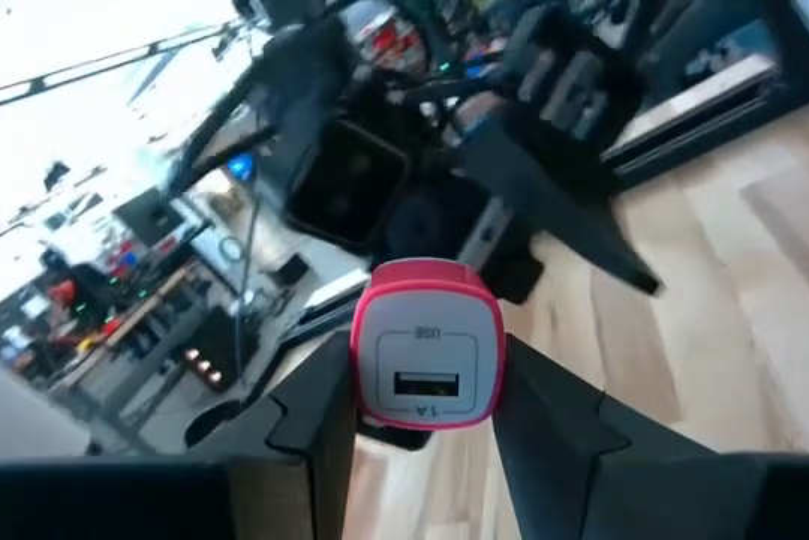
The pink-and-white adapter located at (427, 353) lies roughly 2 cm from the fingertips.
